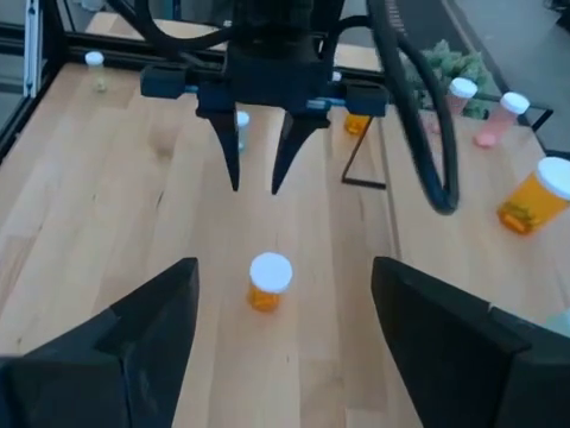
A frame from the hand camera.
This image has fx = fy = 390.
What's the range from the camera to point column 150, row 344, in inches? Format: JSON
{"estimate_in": 2.6}
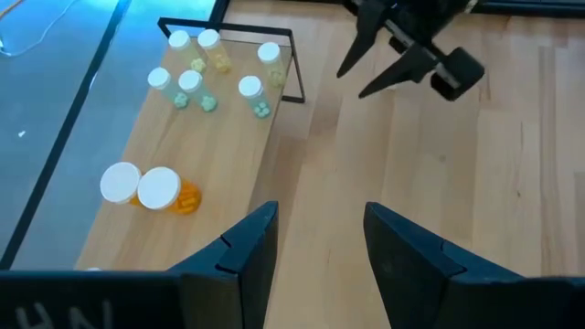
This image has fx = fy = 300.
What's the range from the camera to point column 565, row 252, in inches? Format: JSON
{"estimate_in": 16.8}
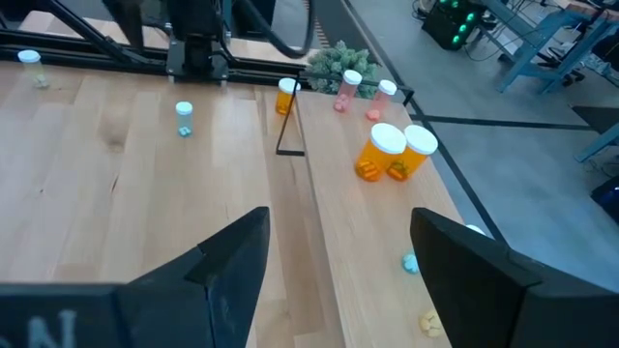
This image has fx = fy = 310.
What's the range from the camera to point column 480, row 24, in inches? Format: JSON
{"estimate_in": 129.5}
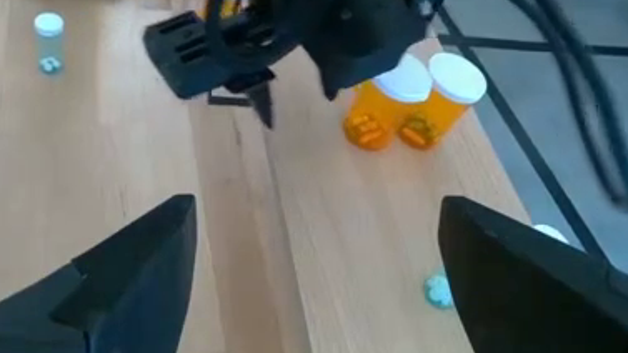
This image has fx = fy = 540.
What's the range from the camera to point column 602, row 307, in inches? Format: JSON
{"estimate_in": 2.7}
